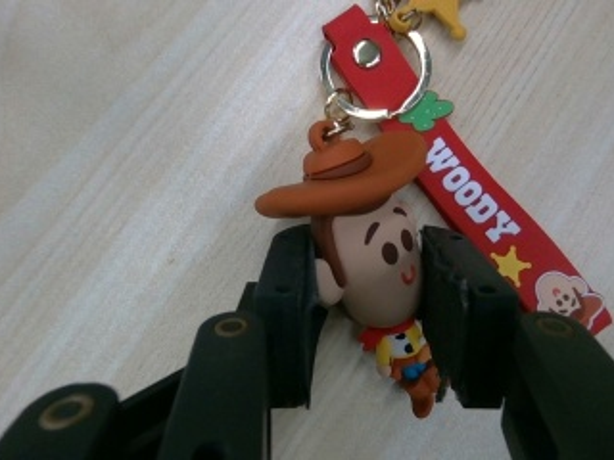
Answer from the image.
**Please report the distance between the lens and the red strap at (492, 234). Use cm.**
It's 10.4 cm away.

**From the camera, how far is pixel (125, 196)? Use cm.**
11.5 cm, roughly.

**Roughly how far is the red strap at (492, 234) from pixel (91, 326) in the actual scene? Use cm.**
About 10.9 cm.

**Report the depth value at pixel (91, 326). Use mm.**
116 mm, roughly.

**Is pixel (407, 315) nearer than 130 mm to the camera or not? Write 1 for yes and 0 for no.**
1

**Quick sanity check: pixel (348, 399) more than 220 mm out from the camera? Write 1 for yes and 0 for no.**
0

